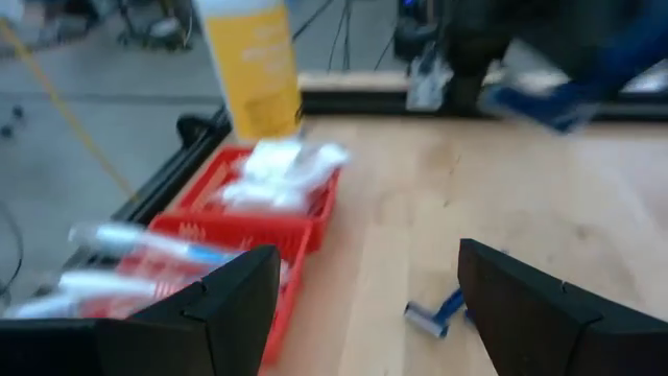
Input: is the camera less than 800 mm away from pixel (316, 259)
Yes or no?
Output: yes
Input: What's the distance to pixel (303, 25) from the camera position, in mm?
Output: 3876 mm
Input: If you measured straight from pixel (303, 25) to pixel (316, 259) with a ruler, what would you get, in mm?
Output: 4070 mm
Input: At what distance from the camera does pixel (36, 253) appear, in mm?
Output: 1579 mm
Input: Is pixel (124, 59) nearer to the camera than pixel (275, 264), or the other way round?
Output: pixel (275, 264)
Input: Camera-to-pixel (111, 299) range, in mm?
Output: 245 mm
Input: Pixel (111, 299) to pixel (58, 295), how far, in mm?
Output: 32 mm
